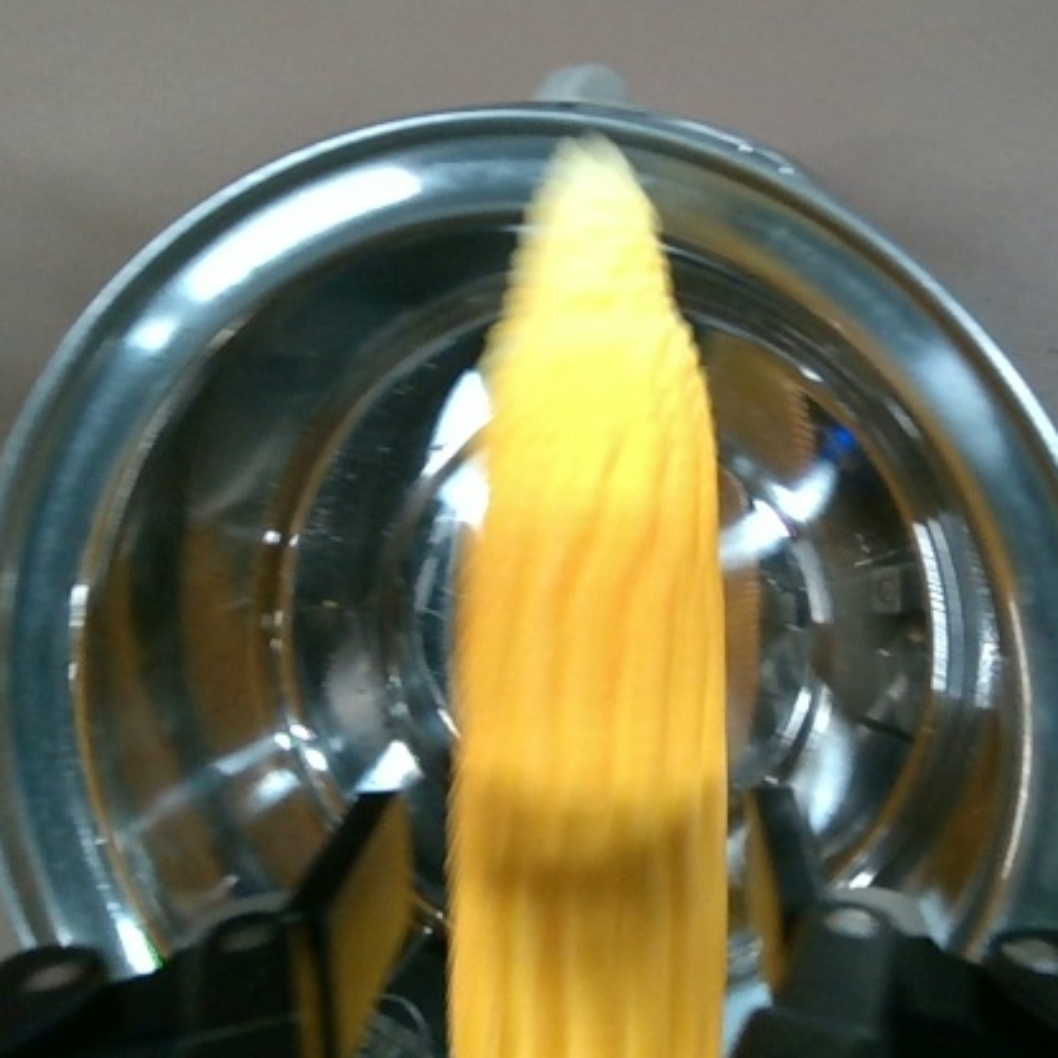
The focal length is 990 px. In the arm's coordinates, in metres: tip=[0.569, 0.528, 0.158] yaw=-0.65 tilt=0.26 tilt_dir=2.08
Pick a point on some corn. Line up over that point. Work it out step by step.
Corn: at (588, 799)
Spot straight below the gripper: (577, 830)
Gap right in the picture ≈ 0.002 m
Gap up in the picture ≈ 0.005 m
Picture right, in the arm's axes = (cos(yaw), sin(yaw)) = (cos(-0.65), sin(-0.65)) = (0.796, -0.605)
Picture up, in the arm's axes = (-sin(yaw), cos(yaw)) = (0.605, 0.796)
Move = gap right × picture right + gap up × picture up = 0.002 × (0.796, -0.605) + 0.005 × (0.605, 0.796) = (0.005, 0.003) m
Target = tip + move = (0.569, 0.528) + (0.005, 0.003) = (0.574, 0.531) m
Distance to move = √(0.005² + 0.003²) = 0.006 m
Lined up already (within 0.02 m)? 0.006 < 0.02, so yes
